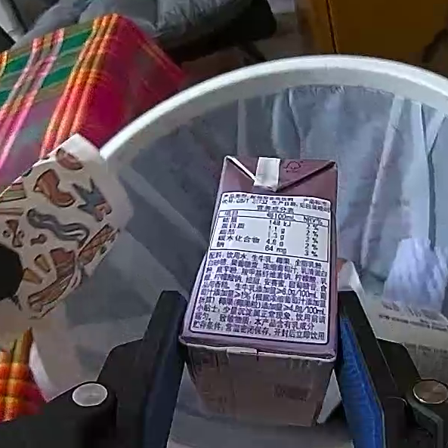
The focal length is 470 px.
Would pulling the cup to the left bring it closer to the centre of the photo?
No
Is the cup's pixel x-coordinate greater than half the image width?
No
